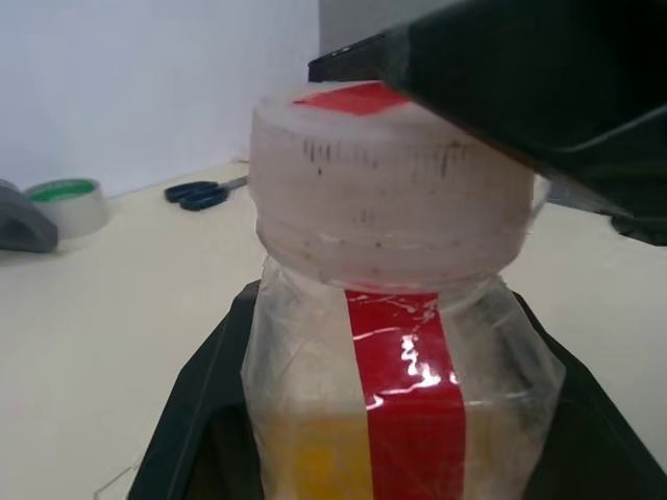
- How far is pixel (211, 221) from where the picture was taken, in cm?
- Its depth is about 51.7cm.
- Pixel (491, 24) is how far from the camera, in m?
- I'd say 0.062m.
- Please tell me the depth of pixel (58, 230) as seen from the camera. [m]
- 0.457m from the camera.
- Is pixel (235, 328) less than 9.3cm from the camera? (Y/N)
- Y
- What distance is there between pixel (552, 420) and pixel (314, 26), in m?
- Somewhere around 0.943m.
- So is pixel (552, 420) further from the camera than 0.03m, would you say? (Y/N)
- Y
